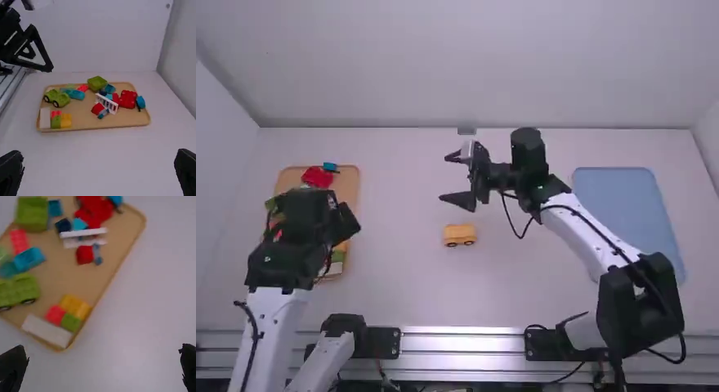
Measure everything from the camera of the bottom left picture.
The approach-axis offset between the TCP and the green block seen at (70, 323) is 19 centimetres.
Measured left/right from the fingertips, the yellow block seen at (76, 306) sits 6 centimetres to the left.
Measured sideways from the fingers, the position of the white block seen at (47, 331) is 11 centimetres to the left.
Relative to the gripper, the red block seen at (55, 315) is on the left.
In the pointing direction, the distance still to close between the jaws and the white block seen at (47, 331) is 18 centimetres.
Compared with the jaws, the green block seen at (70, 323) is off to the left.
